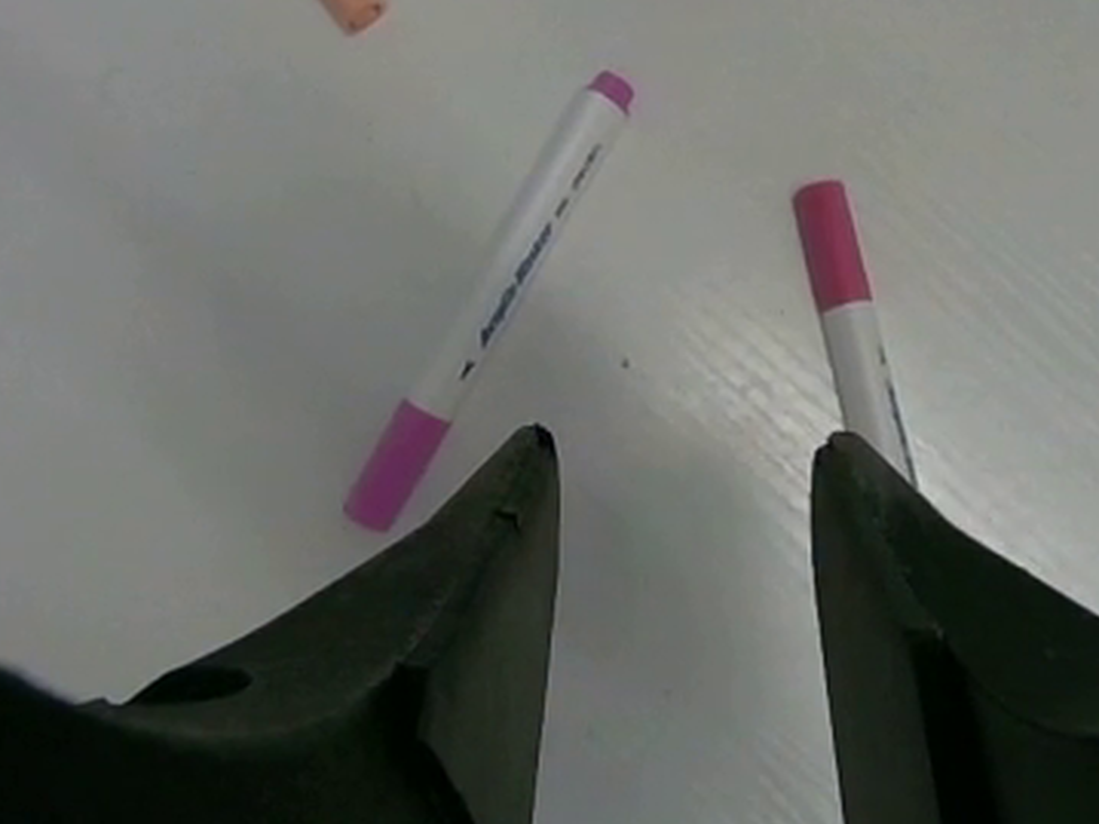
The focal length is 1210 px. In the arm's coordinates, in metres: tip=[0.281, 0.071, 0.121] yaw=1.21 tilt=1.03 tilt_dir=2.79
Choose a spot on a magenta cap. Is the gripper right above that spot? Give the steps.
Magenta cap: pixel (417, 433)
Spot straight below the gripper: (703, 480)
Offset right in the image ≈ -0.066 m
Offset up in the image ≈ 0.010 m
Image right, in the arm's axes = (cos(yaw), sin(yaw)) = (cos(1.21), sin(1.21)) = (0.353, 0.936)
Image up, in the arm's axes = (-sin(yaw), cos(yaw)) = (-0.936, 0.353)
Move = offset right × image right + offset up × image up = -0.066 × (0.353, 0.936) + 0.010 × (-0.936, 0.353) = (-0.033, -0.058) m
Target = tip + move = (0.281, 0.071) + (-0.033, -0.058) = (0.248, 0.013) m
Distance to move = √((-0.033)² + (-0.058)²) = 0.067 m
Lined up (within 0.02 m)? 0.067 ≥ 0.02, so no
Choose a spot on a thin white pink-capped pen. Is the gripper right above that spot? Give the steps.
Thin white pink-capped pen: pixel (586, 133)
Spot straight below the gripper: (703, 480)
Offset right in the image ≈ -0.028 m
Offset up in the image ≈ 0.082 m
Image right, in the arm's axes = (cos(yaw), sin(yaw)) = (cos(1.21), sin(1.21)) = (0.353, 0.936)
Image up, in the arm's axes = (-sin(yaw), cos(yaw)) = (-0.936, 0.353)
Move = offset right × image right + offset up × image up = -0.028 × (0.353, 0.936) + 0.082 × (-0.936, 0.353) = (-0.087, 0.003) m
Target = tip + move = (0.281, 0.071) + (-0.087, 0.003) = (0.194, 0.074) m
Distance to move = √((-0.087)² + 0.003²) = 0.087 m
Lined up (within 0.02 m)? 0.087 ≥ 0.02, so no
